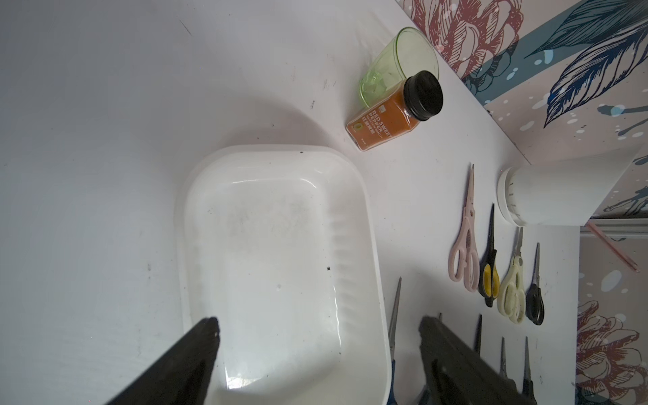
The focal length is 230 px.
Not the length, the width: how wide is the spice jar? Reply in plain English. Best guess: 4.2 cm.
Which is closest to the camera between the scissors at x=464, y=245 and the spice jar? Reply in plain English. I'd say the spice jar.
